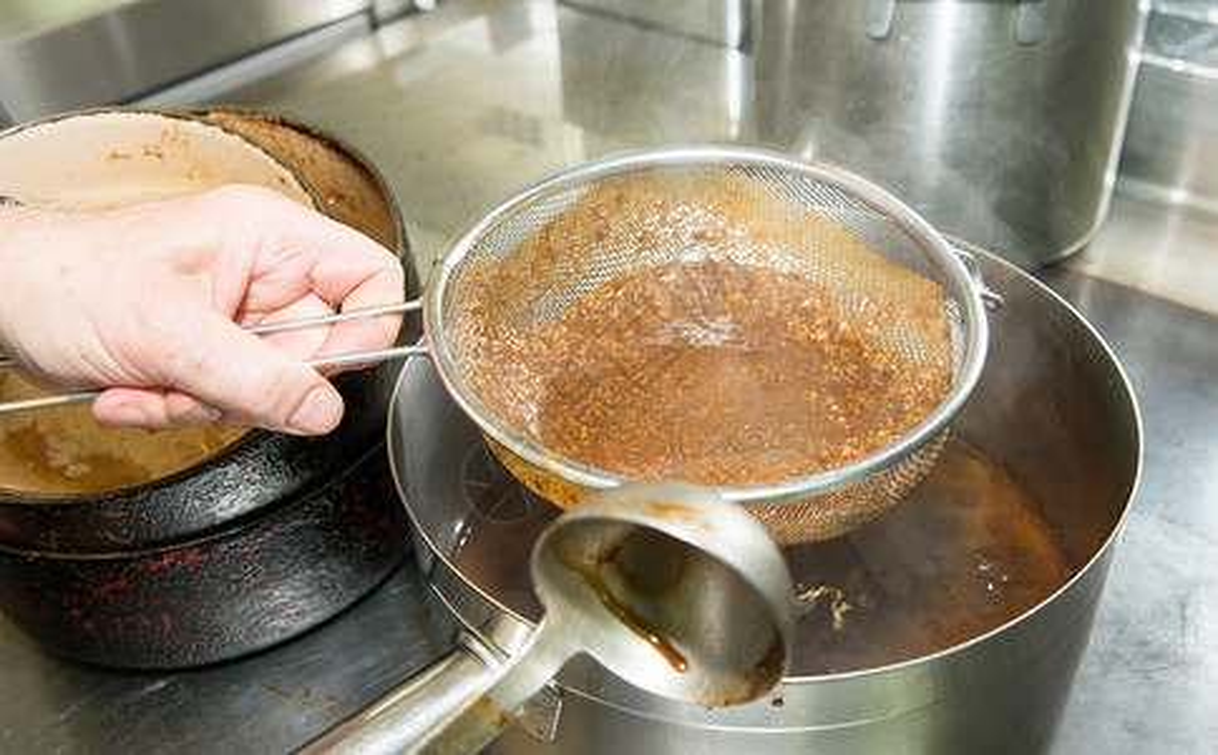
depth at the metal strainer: 75.3 cm
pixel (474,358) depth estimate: 68.7 cm
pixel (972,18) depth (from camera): 78.3 cm
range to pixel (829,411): 67.1 cm
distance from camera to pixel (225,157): 73.4 cm
